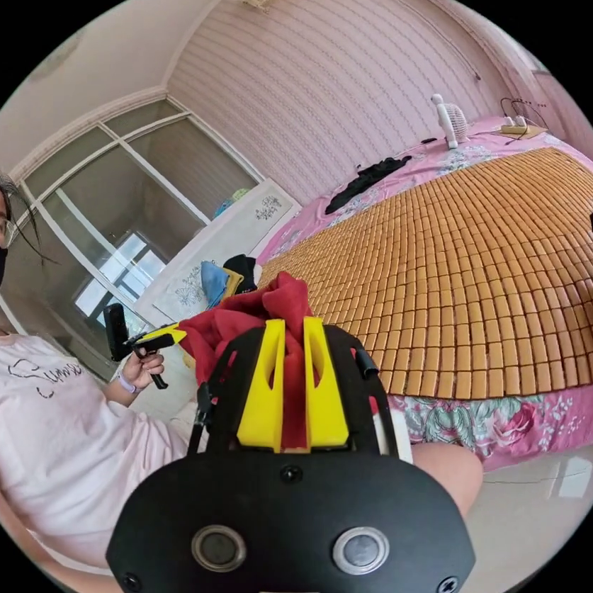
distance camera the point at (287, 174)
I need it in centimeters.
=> 202.0 centimeters.
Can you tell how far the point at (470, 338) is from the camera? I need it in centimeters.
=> It's 23.9 centimeters away.
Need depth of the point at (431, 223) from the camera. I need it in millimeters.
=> Roughly 492 millimeters.
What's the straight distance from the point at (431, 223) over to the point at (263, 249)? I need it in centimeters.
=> Close to 154.6 centimeters.
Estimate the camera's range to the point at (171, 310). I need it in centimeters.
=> It's roughly 128.1 centimeters from the lens.
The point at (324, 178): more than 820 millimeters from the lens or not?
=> Yes
